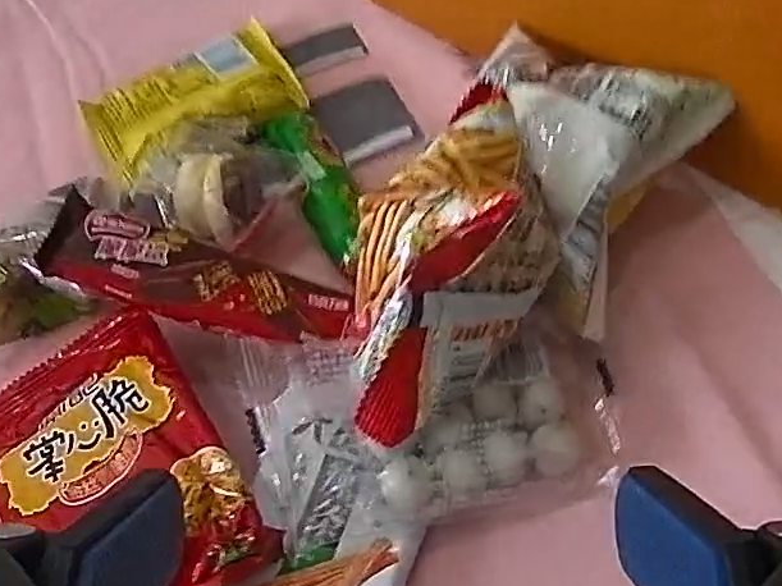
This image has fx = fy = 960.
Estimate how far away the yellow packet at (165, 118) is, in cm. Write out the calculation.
Real size ≈ 8.6 cm
Edges: (99, 150), (286, 61)
Size in pixels = √((286 - 99)² + (150 - 61)²) = 207 px
Depth = focal length × real size / size in pixels = 960 × 8.6 / 207 = 39.9 cm
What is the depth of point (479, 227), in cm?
23.7
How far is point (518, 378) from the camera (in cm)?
28.8
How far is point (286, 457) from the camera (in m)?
0.273
